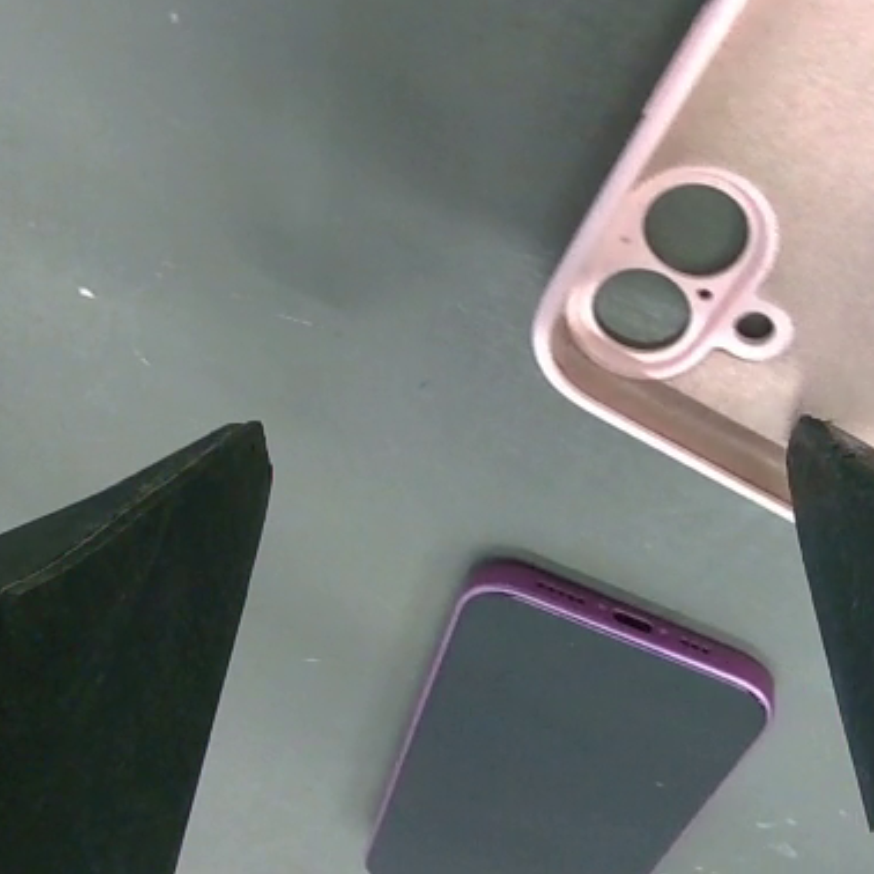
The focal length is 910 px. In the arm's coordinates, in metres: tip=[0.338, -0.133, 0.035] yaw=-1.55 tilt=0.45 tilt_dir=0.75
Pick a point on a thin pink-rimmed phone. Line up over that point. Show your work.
Thin pink-rimmed phone: pixel (581, 722)
Where the gripper would land: (557, 382)
Gap right in the image ≈ 0.008 m
Gap up in the image ≈ -0.089 m
Image right, in the arm's axes = (cos(yaw), sin(yaw)) = (cos(-1.55), sin(-1.55)) = (0.021, -1.000)
Image up, in the arm's axes = (-sin(yaw), cos(yaw)) = (1.000, 0.021)
Move = gap right × image right + gap up × image up = 0.008 × (0.021, -1.000) + (-0.089) × (1.000, 0.021) = (-0.089, -0.010) m
New position = tip + move = (0.338, -0.133) + (-0.089, -0.010) = (0.249, -0.143) m
Length of the move = √((-0.089)² + (-0.010)²) = 0.090 m
Lined up to begin with (within 0.02 m)? 0.090 ≥ 0.02, so no
